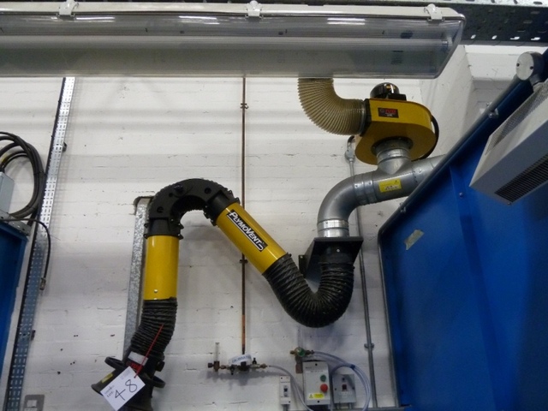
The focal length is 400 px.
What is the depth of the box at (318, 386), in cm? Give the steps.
Opposite edges: (315, 360), (317, 405)
Actual size ≈ 22.9 cm
Size in pixels = √((317 − 315)² + (405 − 360)²) = 45 px
Depth = focal length × actual size ÷ size in pixels = 400 × 22.9 ÷ 45 = 203.6 cm
